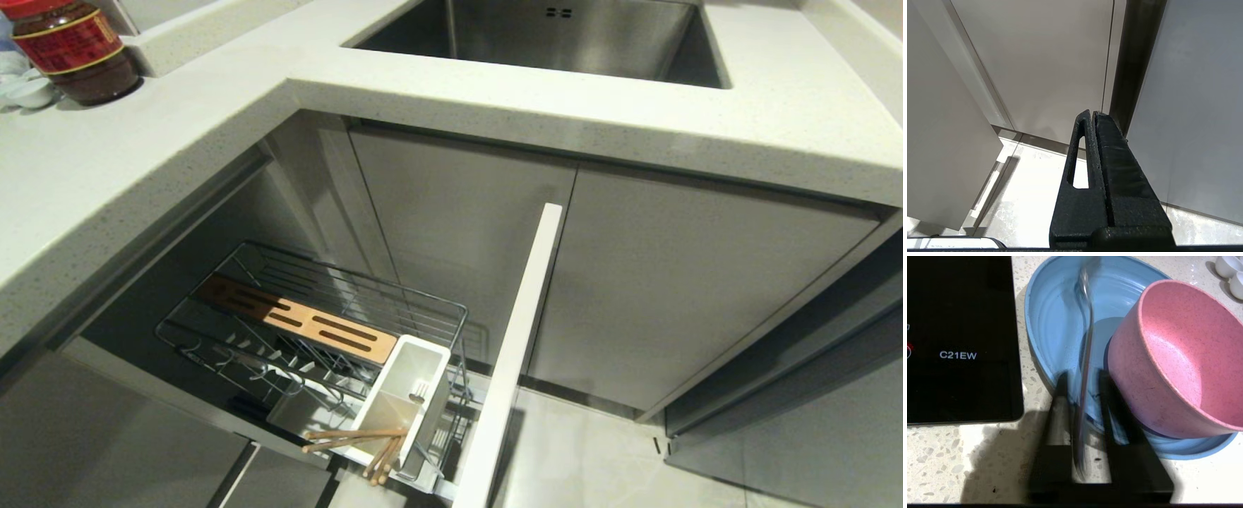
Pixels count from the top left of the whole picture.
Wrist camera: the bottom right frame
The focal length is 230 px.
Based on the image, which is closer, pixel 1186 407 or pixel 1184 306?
pixel 1186 407

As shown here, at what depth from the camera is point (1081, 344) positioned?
18.3cm

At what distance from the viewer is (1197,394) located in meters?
0.205

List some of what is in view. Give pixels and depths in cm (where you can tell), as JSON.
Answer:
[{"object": "counter", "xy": [927, 462]}, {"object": "blurred fork", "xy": [1085, 360]}, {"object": "pink bowl", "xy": [1190, 360], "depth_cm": 21.7}, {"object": "blue plate", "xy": [1050, 326], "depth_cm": 18.0}]

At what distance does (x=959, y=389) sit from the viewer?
0.135 m

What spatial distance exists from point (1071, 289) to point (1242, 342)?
0.488ft

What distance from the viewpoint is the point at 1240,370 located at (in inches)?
7.44

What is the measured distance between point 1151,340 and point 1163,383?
3.85 inches

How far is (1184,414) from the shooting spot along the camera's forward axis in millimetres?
132

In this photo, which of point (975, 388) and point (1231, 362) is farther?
point (1231, 362)

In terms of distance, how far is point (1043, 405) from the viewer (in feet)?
0.510

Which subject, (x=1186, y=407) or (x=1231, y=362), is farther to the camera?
(x=1231, y=362)

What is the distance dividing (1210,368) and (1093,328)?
0.366ft

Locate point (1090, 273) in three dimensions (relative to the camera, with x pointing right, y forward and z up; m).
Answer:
(0.014, 0.214, 0.101)

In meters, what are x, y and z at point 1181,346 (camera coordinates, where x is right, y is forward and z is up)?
(0.100, 0.219, 0.033)

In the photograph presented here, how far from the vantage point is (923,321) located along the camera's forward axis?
0.480ft

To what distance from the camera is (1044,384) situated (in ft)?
0.535

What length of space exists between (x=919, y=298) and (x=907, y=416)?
0.279ft
